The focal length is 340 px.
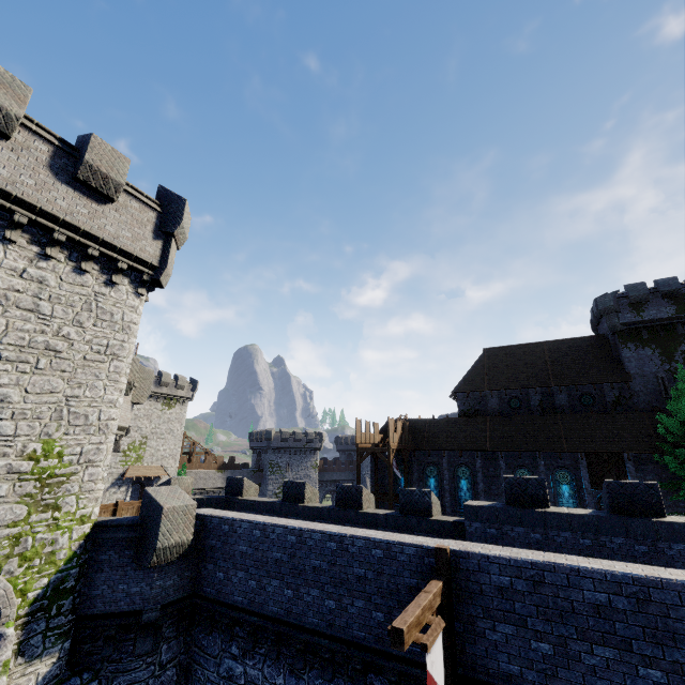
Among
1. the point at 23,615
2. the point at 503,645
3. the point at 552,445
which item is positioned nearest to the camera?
the point at 503,645

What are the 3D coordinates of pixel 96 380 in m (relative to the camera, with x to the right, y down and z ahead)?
(-8.42, 1.30, 11.74)

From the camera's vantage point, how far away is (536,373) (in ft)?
113

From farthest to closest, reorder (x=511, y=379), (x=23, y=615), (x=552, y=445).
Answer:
1. (x=511, y=379)
2. (x=552, y=445)
3. (x=23, y=615)

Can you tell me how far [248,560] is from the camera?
1170cm

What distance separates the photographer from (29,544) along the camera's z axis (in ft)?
31.8

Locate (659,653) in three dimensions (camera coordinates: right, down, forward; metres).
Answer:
(6.23, 6.10, 6.72)

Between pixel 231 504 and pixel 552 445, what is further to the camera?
pixel 552 445

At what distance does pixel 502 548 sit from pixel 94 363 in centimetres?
1382

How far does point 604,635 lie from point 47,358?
1604cm

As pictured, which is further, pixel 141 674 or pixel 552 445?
pixel 552 445

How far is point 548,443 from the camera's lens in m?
29.5

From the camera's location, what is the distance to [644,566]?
7695 millimetres

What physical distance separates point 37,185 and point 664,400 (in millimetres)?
42156

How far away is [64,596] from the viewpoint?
10211mm

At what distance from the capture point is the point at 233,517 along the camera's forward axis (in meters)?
12.6

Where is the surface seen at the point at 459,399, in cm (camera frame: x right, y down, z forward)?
(1266, 619, 3700)

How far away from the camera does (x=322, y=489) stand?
219 ft

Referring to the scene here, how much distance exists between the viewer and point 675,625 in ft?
22.0

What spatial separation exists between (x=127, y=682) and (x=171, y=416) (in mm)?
41643

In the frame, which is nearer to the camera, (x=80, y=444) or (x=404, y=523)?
(x=80, y=444)

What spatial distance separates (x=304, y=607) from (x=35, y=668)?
745 cm

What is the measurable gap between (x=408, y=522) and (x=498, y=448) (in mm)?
21184
